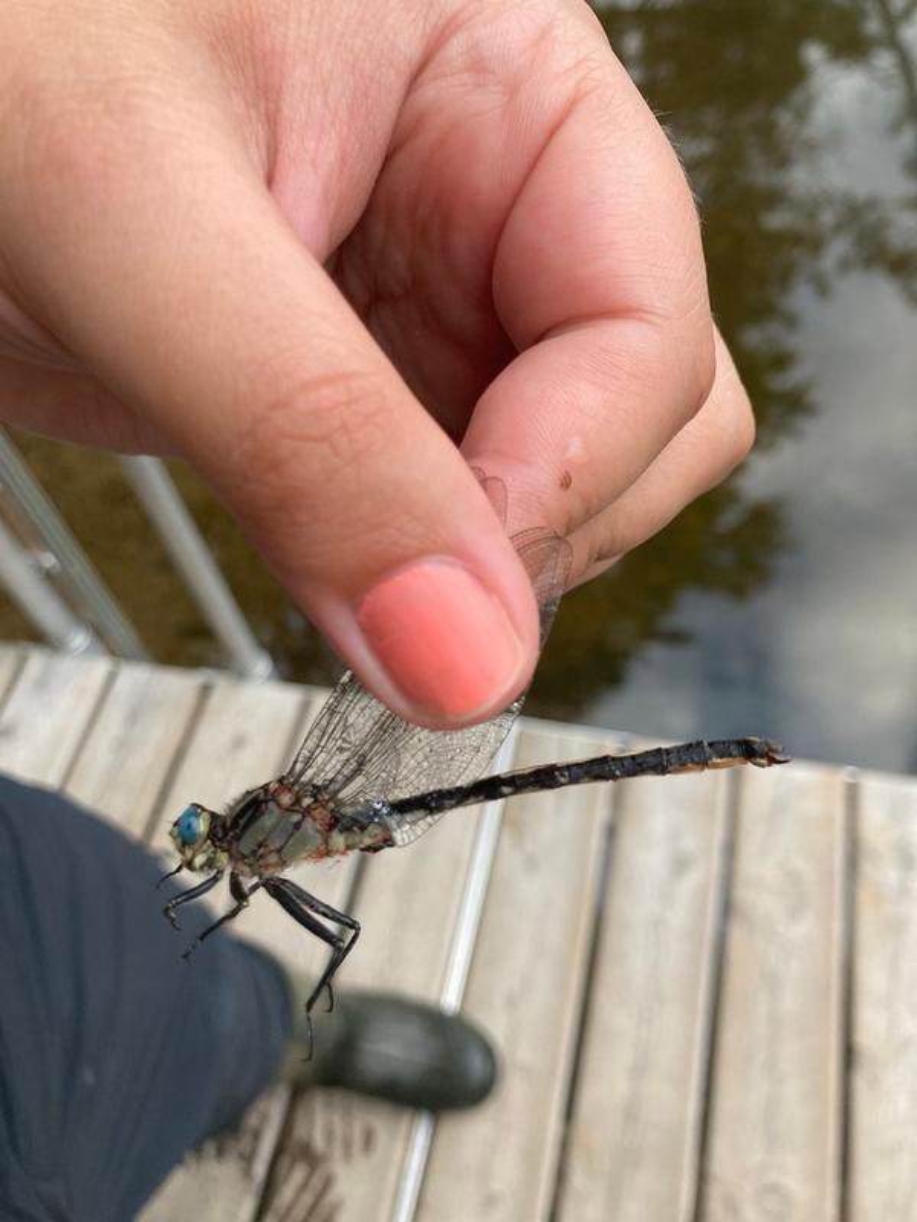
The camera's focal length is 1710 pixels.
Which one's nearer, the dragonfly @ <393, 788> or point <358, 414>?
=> point <358, 414>
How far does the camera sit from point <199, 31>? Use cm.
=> 11.0
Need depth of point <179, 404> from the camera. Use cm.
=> 10.3
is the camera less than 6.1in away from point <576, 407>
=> yes
